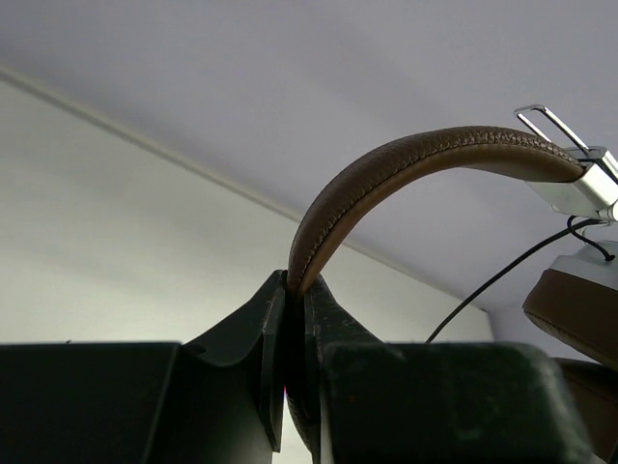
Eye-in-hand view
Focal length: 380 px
Measured from the camera, the closer of pixel (229, 95) and pixel (125, 337) is pixel (125, 337).
The real-world distance between pixel (125, 337) and pixel (114, 312) is approximately 30 mm.
In camera coordinates, pixel (26, 134) has a depth of 432 mm.
Comparing pixel (493, 132) and pixel (93, 220), the smaller distance from the camera belongs to pixel (493, 132).
In this photo, of pixel (177, 170) and pixel (114, 312), the more distant one is pixel (177, 170).
